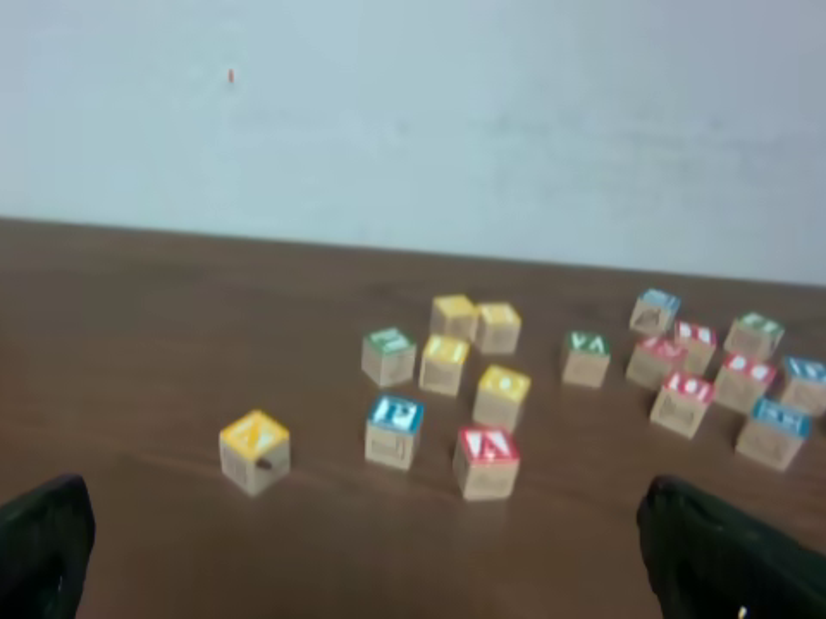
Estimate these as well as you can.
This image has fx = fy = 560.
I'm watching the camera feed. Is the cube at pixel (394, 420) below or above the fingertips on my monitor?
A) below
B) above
B) above
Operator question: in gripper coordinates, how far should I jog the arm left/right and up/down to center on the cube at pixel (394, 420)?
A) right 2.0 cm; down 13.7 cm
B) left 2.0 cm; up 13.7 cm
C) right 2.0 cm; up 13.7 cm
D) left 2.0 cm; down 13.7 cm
A) right 2.0 cm; down 13.7 cm
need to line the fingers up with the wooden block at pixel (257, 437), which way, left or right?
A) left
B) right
A) left
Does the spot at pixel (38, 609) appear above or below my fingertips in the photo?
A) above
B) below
B) below
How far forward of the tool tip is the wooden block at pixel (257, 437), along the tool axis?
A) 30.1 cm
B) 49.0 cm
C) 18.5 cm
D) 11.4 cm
C) 18.5 cm
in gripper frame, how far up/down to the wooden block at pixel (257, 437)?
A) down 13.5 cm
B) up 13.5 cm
A) down 13.5 cm
